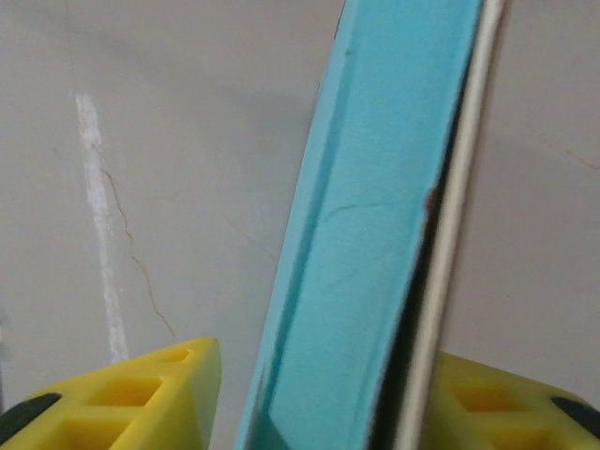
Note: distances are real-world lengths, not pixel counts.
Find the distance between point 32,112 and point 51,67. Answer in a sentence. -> I'd say 27 mm.
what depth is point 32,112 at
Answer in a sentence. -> The depth is 195 mm.
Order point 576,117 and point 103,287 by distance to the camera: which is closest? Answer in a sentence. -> The nearer one is point 103,287.
